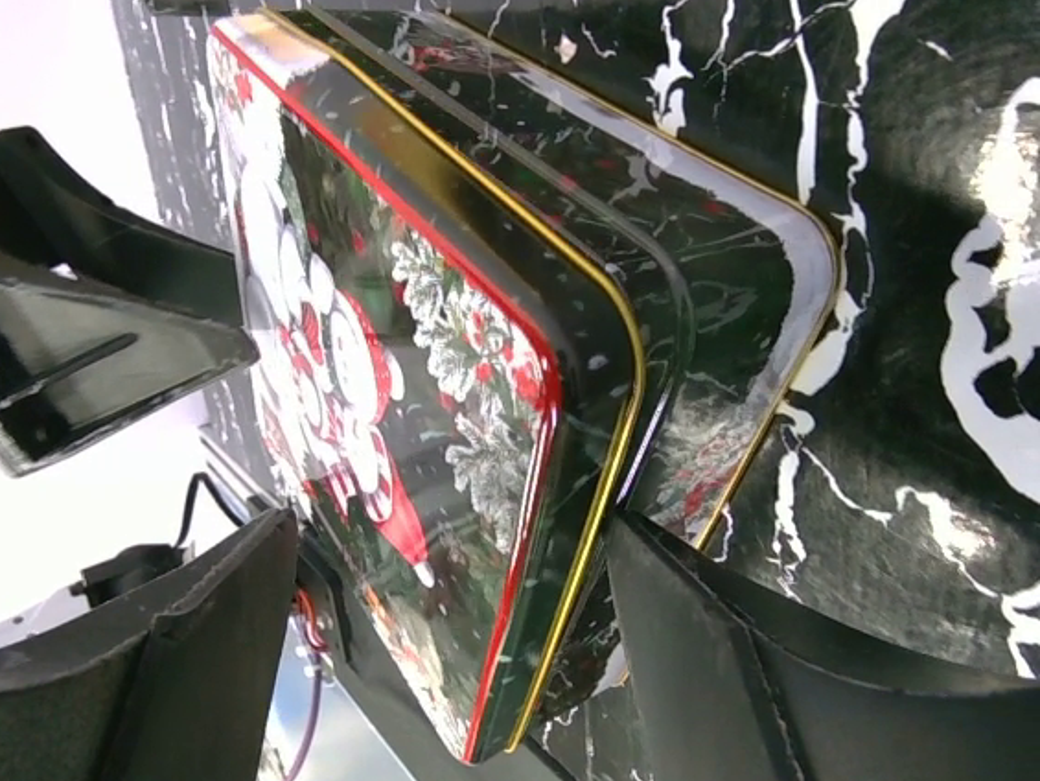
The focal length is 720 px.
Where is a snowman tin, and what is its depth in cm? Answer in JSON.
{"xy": [448, 380], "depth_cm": 13.9}
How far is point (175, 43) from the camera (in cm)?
48.8
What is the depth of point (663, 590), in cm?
10.6
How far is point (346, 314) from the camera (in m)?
0.173
